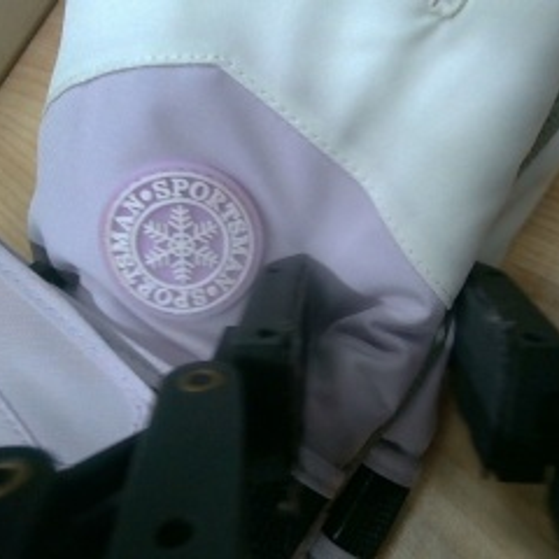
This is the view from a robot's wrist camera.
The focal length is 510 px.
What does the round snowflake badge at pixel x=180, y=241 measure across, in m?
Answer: 0.029m
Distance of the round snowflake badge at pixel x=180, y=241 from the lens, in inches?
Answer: 3.7in
